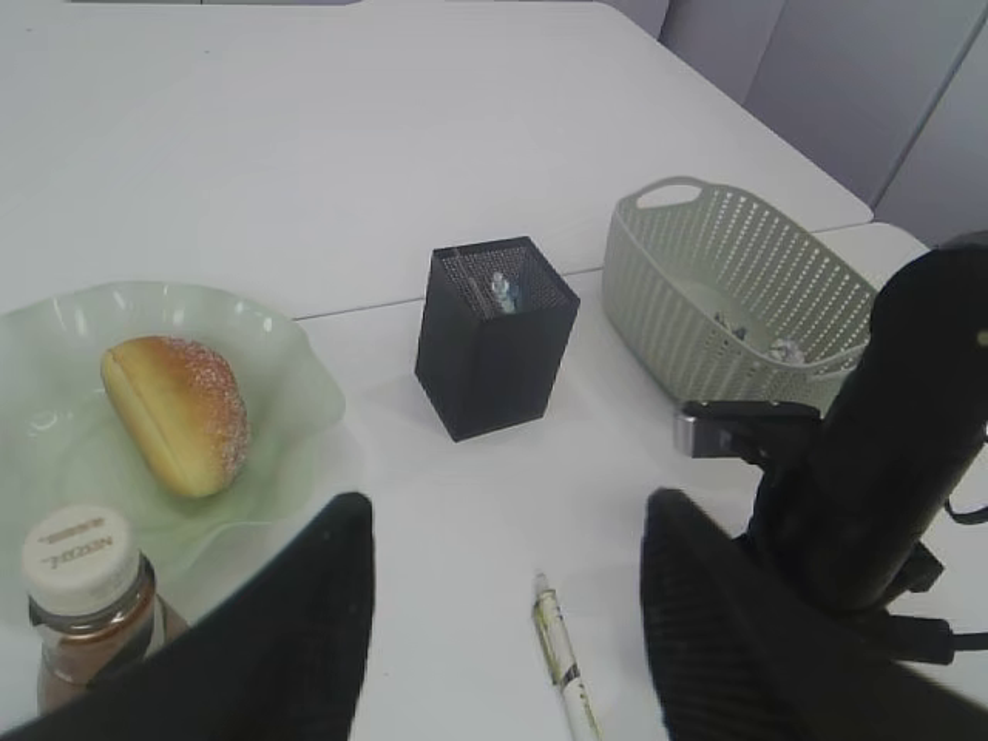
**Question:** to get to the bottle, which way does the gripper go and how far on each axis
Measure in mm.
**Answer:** Left: 127 millimeters, then down: 95 millimeters, then forward: 92 millimeters

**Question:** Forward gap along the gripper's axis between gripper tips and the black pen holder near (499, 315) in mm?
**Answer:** 315 millimeters

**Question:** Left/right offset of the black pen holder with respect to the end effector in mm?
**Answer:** Left: 2 millimeters

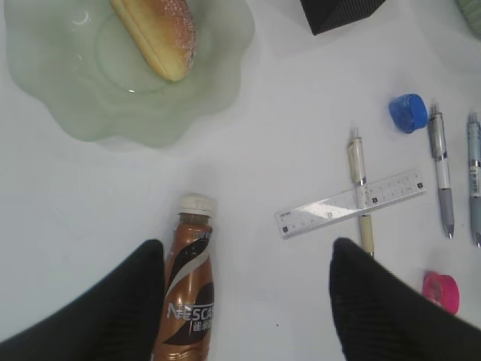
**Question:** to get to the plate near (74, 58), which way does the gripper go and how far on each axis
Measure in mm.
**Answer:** Left: 169 millimeters, then up: 42 millimeters, then forward: 280 millimeters

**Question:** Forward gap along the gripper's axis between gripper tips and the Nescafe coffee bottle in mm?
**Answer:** 153 millimeters

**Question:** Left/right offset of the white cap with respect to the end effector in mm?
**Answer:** Left: 50 millimeters

